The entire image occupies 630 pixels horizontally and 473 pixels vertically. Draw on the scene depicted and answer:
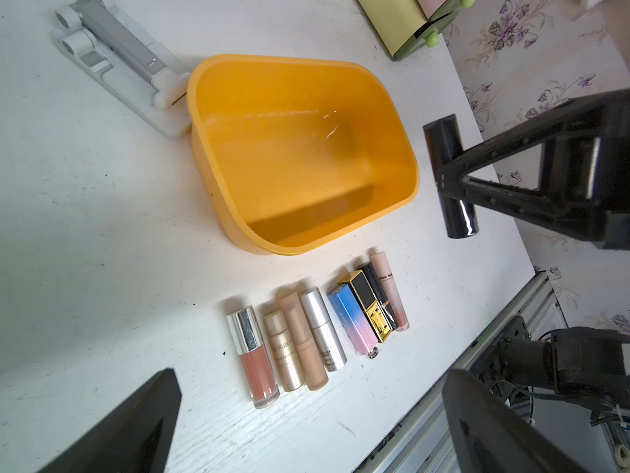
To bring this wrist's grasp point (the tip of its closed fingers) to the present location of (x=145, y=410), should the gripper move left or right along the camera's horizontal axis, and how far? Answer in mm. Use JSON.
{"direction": "left", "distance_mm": 52}

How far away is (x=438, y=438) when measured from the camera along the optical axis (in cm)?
32.8

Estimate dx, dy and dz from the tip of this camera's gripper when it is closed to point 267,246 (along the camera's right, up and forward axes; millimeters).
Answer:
(-36, 43, 99)

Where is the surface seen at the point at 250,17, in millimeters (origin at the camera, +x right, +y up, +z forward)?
(-79, 251, 323)

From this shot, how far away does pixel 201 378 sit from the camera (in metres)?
0.212

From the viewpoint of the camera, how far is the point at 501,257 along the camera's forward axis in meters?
0.528

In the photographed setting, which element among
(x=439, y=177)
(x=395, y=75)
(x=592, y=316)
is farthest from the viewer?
(x=592, y=316)

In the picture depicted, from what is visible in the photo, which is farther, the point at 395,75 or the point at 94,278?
the point at 395,75

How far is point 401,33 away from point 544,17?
370 mm

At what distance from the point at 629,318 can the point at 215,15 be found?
0.890m

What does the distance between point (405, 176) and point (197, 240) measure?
0.800 feet

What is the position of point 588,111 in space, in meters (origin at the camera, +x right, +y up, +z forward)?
(0.125, 0.053, 0.118)

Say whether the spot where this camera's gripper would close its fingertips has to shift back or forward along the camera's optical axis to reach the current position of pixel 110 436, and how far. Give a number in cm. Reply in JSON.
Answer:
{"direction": "back", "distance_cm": 2.8}

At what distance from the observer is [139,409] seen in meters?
0.077

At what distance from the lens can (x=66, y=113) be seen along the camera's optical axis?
0.205 m

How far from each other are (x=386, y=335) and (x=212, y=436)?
18.6 cm

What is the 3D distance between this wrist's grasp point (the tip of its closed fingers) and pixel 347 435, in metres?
0.220

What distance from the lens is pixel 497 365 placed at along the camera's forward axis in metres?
0.412

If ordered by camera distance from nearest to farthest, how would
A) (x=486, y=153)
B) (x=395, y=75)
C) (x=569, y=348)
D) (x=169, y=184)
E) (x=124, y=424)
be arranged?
(x=124, y=424)
(x=486, y=153)
(x=169, y=184)
(x=569, y=348)
(x=395, y=75)

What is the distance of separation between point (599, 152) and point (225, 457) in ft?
0.962

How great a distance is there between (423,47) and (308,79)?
1.438ft

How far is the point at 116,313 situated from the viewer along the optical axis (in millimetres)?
194

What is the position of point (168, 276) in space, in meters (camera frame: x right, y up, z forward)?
(-0.117, -0.030, 0.215)

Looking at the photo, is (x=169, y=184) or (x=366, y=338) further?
(x=366, y=338)

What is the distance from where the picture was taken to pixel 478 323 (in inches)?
16.95

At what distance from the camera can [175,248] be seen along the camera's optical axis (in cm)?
22.3

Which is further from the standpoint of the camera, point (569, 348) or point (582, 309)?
point (582, 309)
